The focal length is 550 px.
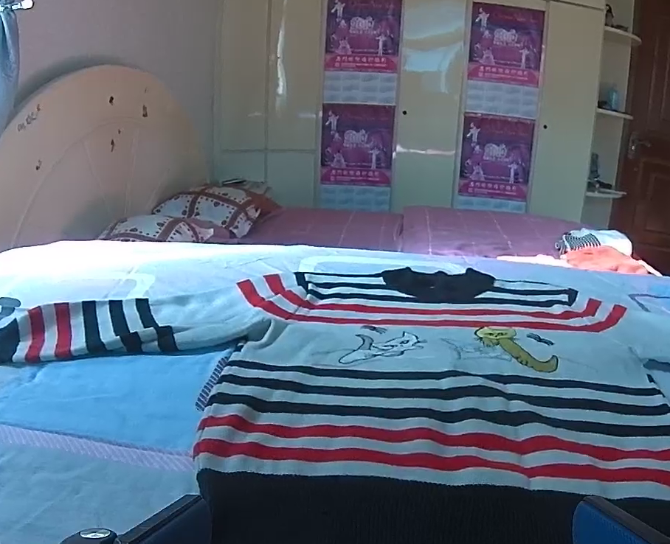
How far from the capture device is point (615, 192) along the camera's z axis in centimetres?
301.6

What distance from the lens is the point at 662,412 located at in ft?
1.474

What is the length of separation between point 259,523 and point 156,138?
2.127m

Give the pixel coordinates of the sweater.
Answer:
(446, 419)

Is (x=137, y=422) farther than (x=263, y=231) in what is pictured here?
No

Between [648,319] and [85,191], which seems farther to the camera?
[85,191]

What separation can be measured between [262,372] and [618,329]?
439 millimetres

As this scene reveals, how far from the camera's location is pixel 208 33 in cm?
274.5

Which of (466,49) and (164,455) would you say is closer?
(164,455)

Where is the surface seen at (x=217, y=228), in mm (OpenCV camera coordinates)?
(-446, -171, 2071)

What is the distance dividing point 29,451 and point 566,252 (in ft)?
5.868

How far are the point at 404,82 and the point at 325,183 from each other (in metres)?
0.703

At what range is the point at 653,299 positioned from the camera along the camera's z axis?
2.484ft

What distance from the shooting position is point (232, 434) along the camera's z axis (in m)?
0.417

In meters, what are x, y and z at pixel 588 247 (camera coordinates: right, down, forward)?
(0.882, -0.111, 1.806)

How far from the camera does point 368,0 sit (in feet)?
8.936

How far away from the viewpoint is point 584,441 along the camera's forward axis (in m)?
0.413

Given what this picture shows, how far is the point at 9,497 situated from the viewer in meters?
0.337
